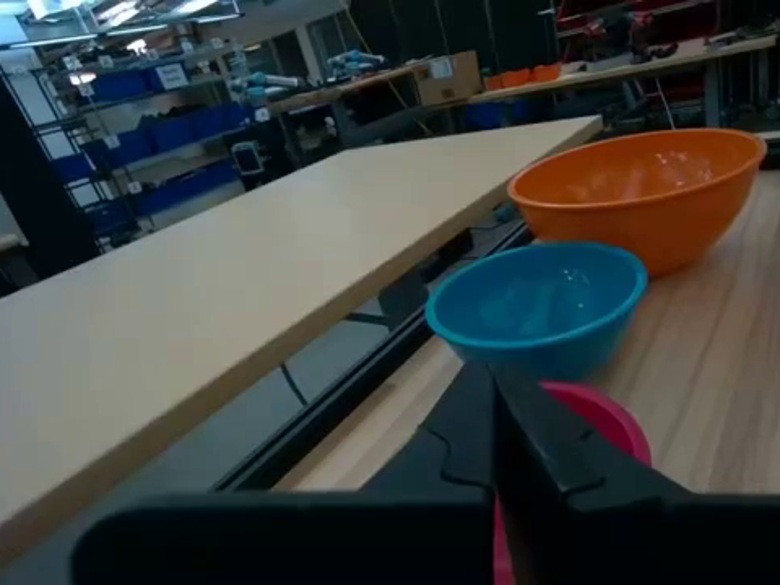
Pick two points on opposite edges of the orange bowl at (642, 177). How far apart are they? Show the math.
True size ≈ 17.3 cm
Opposite edges: (530, 226), (751, 186)
Size in the image = √((751 - 530)² + (226 - 186)²) = 225 px
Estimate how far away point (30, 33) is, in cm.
373.9
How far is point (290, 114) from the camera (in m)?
3.413
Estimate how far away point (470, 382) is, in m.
0.094
